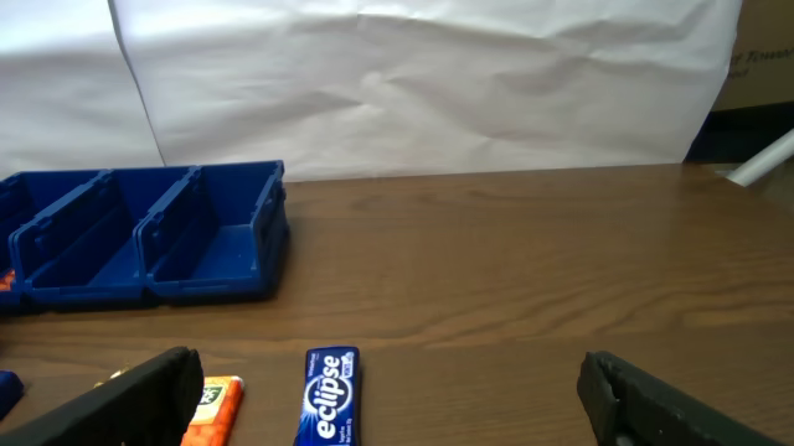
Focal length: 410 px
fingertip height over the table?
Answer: 0.173 meters.
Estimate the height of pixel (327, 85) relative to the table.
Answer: 0.140 meters.
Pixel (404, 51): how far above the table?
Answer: 0.179 meters.
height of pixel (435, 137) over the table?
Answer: 0.059 meters.
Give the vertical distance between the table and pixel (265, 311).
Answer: 0.000 meters.
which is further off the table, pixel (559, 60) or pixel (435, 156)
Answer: Pixel (559, 60).
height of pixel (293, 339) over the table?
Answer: 0.000 meters.
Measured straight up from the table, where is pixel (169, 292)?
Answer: 0.027 meters.
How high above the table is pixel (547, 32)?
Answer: 0.196 meters.
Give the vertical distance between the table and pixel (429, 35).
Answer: 0.197 meters.
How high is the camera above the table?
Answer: 0.250 meters.
